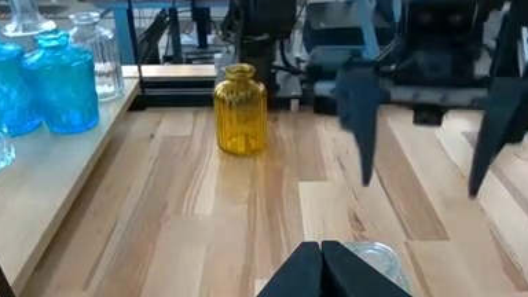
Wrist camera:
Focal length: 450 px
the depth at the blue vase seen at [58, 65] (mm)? 440 mm.
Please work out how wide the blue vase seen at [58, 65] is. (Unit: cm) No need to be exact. 6 cm.
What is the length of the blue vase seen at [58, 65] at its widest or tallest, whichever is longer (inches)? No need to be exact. 4 in.
